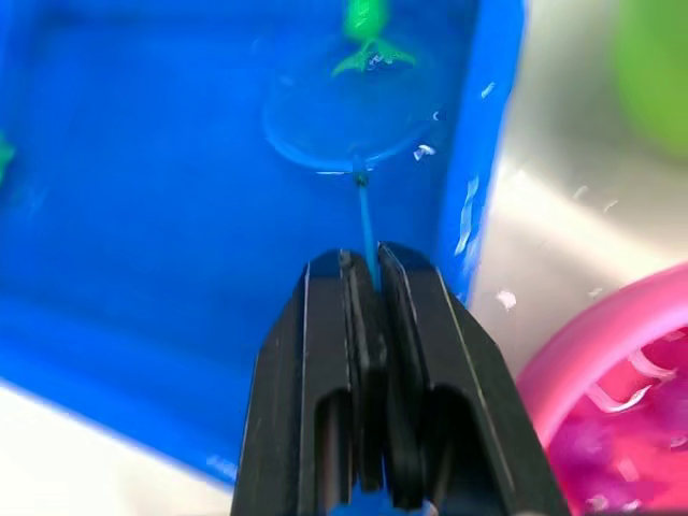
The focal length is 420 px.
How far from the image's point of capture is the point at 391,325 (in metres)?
0.068

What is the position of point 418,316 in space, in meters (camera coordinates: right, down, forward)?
(0.011, 0.009, 0.064)

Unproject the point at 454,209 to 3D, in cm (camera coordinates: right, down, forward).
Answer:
(3.1, -1.3, 11.9)

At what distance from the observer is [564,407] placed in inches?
3.96

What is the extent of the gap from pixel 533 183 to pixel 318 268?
0.119 m

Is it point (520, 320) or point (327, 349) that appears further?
point (520, 320)

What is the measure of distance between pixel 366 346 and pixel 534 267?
0.119 metres

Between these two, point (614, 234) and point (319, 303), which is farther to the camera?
point (614, 234)

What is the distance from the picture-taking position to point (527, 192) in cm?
16.2

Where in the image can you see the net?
(350, 120)

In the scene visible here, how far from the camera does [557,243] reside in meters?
0.159

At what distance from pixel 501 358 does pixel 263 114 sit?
0.150 metres

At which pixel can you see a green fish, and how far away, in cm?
(368, 32), 16.4 cm

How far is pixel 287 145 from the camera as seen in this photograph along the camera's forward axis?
0.560 ft

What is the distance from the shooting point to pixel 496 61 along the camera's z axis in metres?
0.119

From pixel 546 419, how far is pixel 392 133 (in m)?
0.106

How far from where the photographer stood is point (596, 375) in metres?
0.100

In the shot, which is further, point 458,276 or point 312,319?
point 458,276

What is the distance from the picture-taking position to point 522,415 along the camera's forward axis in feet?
0.185
